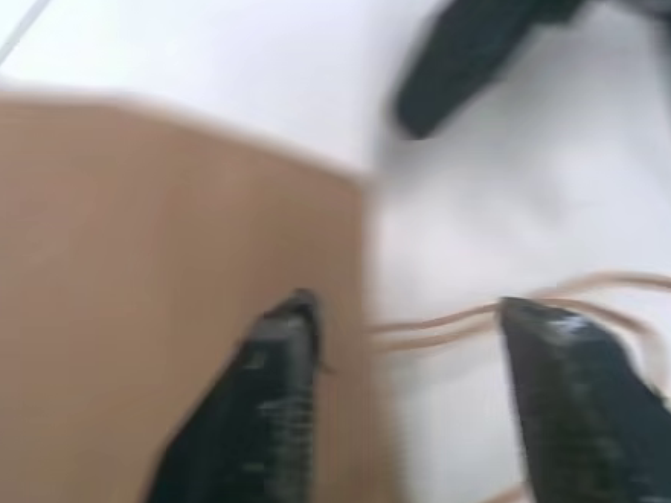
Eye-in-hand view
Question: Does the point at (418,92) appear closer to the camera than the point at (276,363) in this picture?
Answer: nope

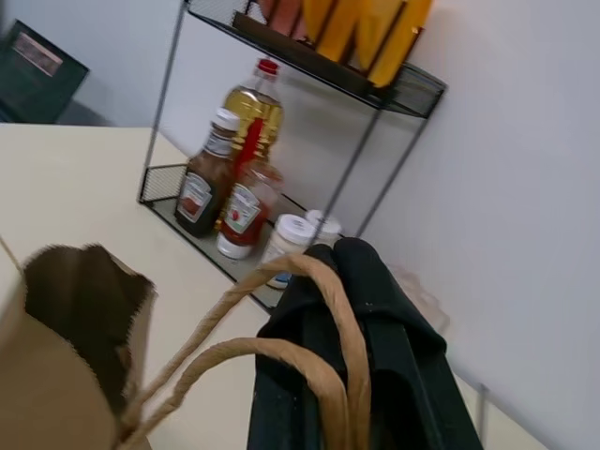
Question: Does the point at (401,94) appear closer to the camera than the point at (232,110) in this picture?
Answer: yep

